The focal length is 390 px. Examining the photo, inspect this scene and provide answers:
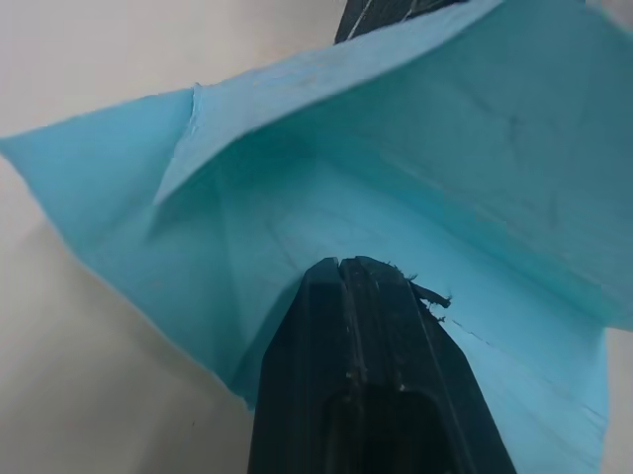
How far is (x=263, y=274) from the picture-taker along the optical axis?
91 millimetres

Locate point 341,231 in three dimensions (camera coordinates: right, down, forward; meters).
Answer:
(0.006, -0.001, 0.103)

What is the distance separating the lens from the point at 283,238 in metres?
0.097

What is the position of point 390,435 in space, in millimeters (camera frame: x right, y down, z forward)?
(10, 28, 55)

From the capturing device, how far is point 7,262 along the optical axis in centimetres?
8.5

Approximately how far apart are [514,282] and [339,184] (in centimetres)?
6.0

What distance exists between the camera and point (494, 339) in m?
0.108

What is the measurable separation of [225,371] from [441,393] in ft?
0.151

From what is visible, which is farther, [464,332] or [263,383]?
[464,332]

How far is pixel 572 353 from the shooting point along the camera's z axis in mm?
116

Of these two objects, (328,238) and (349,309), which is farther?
(328,238)

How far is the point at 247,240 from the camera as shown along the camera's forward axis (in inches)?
3.72

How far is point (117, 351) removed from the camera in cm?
8.5

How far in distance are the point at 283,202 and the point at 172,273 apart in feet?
0.110

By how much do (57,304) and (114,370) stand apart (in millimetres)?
20

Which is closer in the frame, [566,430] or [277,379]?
[277,379]

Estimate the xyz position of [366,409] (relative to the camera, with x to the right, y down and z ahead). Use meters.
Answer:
(0.007, 0.024, 0.055)

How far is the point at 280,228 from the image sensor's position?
0.098m

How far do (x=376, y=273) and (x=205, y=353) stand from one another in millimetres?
40

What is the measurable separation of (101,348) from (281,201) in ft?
0.176

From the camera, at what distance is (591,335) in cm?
12.1
